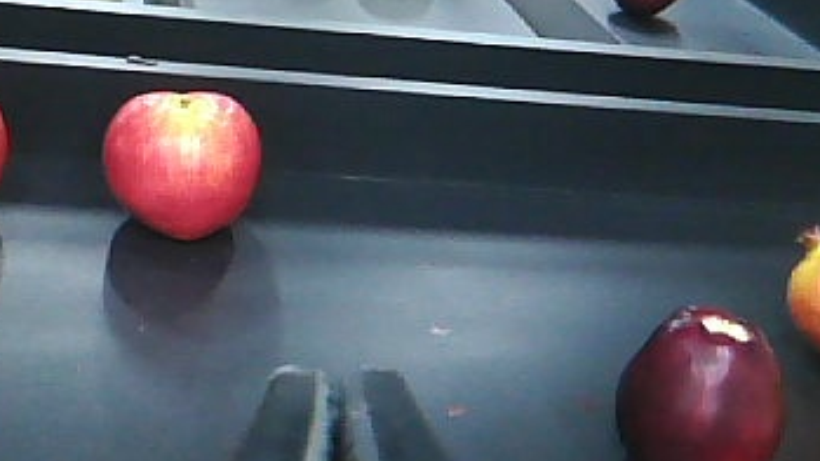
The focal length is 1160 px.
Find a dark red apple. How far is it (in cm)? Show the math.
Pixel: (703, 396)
Opposite edges: (616, 401), (783, 401)
Span in pixels = 783 - 616 = 167 px
Real span: about 7.5 cm
Depth = focal length * real span / span in pixels = 1160 * 7.5 / 167 = 52.1 cm
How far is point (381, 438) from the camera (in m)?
0.100
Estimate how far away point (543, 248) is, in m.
0.791
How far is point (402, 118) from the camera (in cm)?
84.3
